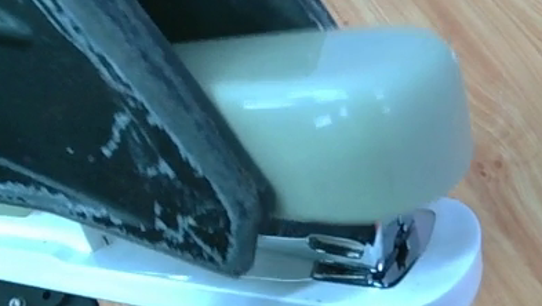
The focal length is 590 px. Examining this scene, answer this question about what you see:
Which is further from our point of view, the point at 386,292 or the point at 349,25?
the point at 349,25

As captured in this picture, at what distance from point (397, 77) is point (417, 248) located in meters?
0.03

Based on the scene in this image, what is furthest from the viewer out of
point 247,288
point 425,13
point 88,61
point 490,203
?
point 425,13

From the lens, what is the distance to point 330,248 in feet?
0.26

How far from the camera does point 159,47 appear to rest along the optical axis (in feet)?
0.21

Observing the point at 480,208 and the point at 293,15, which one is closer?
the point at 293,15

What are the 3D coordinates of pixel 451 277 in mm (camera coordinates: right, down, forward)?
(24, 17, 77)

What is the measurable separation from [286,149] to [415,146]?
0.01m

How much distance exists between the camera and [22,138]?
0.240ft

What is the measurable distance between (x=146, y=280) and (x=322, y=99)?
47 mm

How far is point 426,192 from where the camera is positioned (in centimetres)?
6.6

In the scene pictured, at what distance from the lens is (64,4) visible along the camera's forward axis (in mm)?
60

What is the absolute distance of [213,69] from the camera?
70 millimetres

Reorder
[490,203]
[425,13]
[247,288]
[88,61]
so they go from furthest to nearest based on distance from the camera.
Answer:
[425,13], [490,203], [247,288], [88,61]

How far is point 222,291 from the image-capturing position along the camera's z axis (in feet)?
0.28

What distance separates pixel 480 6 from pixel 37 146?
399mm

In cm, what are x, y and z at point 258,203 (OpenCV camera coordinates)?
(-0.1, 0.6, 6.5)

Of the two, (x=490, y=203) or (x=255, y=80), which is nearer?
(x=255, y=80)

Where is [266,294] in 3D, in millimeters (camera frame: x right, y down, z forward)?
(0, 20, 84)

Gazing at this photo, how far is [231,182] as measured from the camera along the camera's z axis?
6.4cm

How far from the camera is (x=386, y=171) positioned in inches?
2.45

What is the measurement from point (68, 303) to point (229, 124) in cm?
39.1

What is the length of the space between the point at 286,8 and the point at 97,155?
1.46 inches
